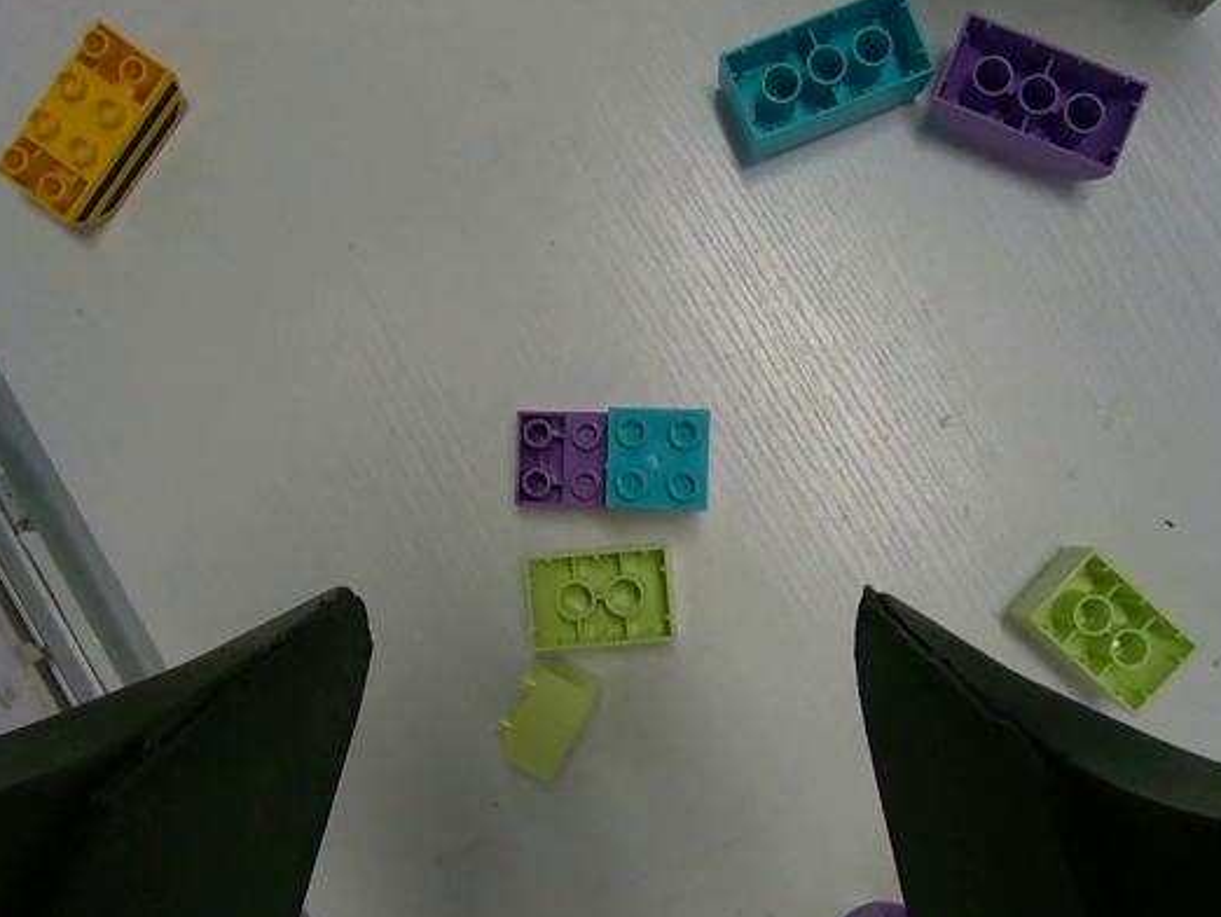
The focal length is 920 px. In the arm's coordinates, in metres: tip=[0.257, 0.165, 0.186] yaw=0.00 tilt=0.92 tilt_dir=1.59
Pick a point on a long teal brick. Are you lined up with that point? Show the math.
Long teal brick: pixel (831, 69)
Spot straight below the gripper: (637, 575)
Offset right in the image ≈ 0.063 m
Offset up in the image ≈ 0.172 m
Image right, in the arm's axes = (cos(yaw), sin(yaw)) = (cos(0.00), sin(0.00)) = (1.000, 0.000)
Image up, in the arm's axes = (-sin(yaw), cos(yaw)) = (0.000, 1.000)
Move = offset right × image right + offset up × image up = 0.063 × (1.000, 0.000) + 0.172 × (0.000, 1.000) = (0.063, 0.172) m
New position = tip + move = (0.257, 0.165) + (0.063, 0.172) = (0.320, 0.337) m
Distance to move = √(0.063² + 0.172²) = 0.183 m
Lined up (within 0.02 m)? 0.183 ≥ 0.02, so no
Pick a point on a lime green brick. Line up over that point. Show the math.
Lime green brick: pixel (602, 600)
Spot straight below the gripper: (637, 575)
Offset right in the image ≈ -0.012 m
Offset up in the image ≈ -0.009 m
Image right, in the arm's axes = (cos(yaw), sin(yaw)) = (cos(0.00), sin(0.00)) = (1.000, 0.000)
Image up, in the arm's axes = (-sin(yaw), cos(yaw)) = (0.000, 1.000)
Move = offset right × image right + offset up × image up = -0.012 × (1.000, 0.000) + (-0.009) × (0.000, 1.000) = (-0.012, -0.009) m
New position = tip + move = (0.257, 0.165) + (-0.012, -0.009) = (0.245, 0.156) m
Distance to move = √((-0.012)² + (-0.009)²) = 0.015 m
Lined up already (within 0.02 m)? 0.015 < 0.02, so yes
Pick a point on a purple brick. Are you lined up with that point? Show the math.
Purple brick: pixel (1042, 94)
Spot straight below the gripper: (637, 575)
Offset right in the image ≈ 0.133 m
Offset up in the image ≈ 0.161 m
Image right, in the arm's axes = (cos(yaw), sin(yaw)) = (cos(0.00), sin(0.00)) = (1.000, 0.000)
Image up, in the arm's axes = (-sin(yaw), cos(yaw)) = (0.000, 1.000)
Move = offset right × image right + offset up × image up = 0.133 × (1.000, 0.000) + 0.161 × (0.000, 1.000) = (0.133, 0.161) m
New position = tip + move = (0.257, 0.165) + (0.133, 0.161) = (0.390, 0.326) m
Distance to move = √(0.133² + 0.161²) = 0.209 m
Lined up (within 0.02 m)? 0.209 ≥ 0.02, so no
